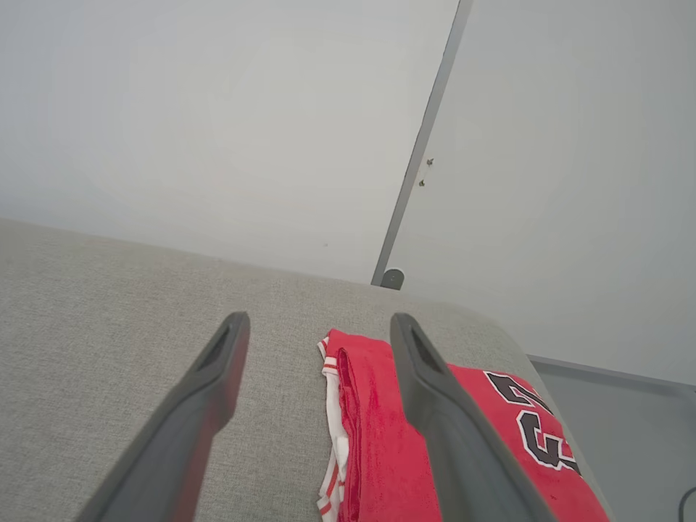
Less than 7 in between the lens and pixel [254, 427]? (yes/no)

no

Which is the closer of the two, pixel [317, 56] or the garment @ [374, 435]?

the garment @ [374, 435]

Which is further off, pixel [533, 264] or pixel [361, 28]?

pixel [533, 264]

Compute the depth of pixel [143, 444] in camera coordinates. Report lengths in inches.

2.3 in

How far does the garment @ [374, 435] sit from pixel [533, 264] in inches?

25.5 in

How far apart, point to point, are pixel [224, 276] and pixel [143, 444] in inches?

14.5 in

